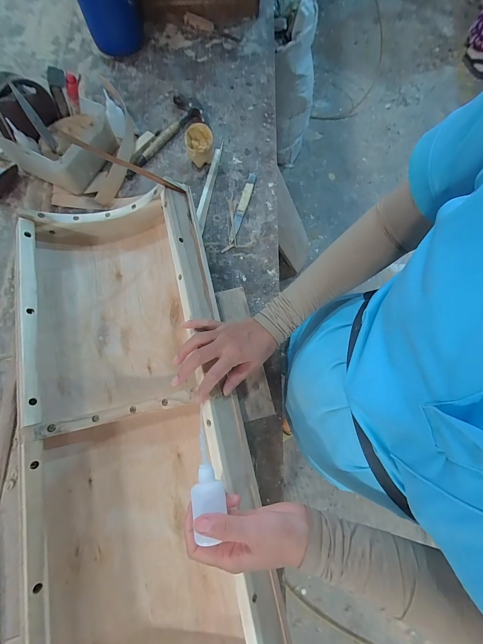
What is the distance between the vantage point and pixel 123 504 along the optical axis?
397 millimetres

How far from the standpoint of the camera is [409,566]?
239mm

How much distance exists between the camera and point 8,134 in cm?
47.2

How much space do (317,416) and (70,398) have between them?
37.2 centimetres

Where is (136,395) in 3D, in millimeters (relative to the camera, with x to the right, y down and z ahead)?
(-171, 121, 436)

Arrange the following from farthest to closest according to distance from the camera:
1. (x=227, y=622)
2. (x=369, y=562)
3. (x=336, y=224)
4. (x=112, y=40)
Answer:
(x=336, y=224) > (x=112, y=40) > (x=227, y=622) > (x=369, y=562)

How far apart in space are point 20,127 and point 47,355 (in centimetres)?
40.8

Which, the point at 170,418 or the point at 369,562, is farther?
the point at 170,418

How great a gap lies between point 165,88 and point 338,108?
5.188 ft

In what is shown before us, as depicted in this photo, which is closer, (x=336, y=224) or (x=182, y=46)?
(x=182, y=46)

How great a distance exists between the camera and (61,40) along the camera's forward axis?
25.59 inches

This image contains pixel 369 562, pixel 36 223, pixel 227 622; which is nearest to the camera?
pixel 369 562

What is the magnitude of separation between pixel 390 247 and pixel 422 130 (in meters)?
2.12

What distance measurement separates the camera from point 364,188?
62.53 inches

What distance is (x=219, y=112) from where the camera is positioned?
0.62m

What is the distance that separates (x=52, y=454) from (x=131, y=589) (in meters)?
0.22

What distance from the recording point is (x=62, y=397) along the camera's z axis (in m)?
0.41

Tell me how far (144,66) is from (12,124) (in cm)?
36.3

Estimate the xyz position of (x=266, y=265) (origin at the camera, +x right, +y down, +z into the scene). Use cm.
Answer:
(4.9, -11.1, 52.2)

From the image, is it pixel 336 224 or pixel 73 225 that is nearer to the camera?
pixel 73 225

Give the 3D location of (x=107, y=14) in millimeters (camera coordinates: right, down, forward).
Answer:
(-294, -673, 582)

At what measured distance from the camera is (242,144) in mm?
598

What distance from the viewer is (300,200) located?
154.5 cm
